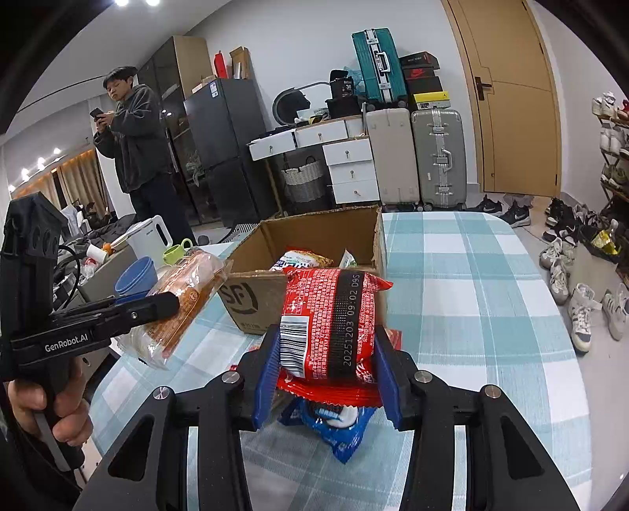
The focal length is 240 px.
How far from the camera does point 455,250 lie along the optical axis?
43.6 centimetres

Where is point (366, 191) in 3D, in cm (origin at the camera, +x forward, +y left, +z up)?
(200.0, -35.5, 70.3)

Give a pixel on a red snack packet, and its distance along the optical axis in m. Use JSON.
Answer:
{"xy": [330, 322], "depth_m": 0.120}

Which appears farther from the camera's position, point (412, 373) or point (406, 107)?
point (406, 107)

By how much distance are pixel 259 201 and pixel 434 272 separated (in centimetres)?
242.2

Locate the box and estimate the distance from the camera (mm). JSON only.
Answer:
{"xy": [314, 235], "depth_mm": 431}

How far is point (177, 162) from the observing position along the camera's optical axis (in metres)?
2.61

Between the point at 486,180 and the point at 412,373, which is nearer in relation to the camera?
the point at 412,373

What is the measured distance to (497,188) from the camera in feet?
6.76

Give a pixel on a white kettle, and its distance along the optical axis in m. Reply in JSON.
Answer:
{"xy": [151, 235], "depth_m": 0.934}

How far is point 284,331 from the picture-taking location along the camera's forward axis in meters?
0.12

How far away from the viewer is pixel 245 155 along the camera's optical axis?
2.22m

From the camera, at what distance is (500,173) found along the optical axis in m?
2.00

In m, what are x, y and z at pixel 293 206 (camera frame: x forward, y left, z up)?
(2.423, 0.335, 0.682)

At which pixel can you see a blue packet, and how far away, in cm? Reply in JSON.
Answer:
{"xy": [336, 432], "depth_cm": 18.9}

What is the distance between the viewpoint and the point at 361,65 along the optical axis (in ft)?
4.53

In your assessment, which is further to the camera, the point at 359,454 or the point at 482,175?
the point at 482,175

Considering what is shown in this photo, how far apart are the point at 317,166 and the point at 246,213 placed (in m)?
0.98

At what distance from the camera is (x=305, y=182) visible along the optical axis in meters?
2.15

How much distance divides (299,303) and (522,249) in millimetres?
498

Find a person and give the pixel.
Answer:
(133,149)

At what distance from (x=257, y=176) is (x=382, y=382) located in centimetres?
265.6
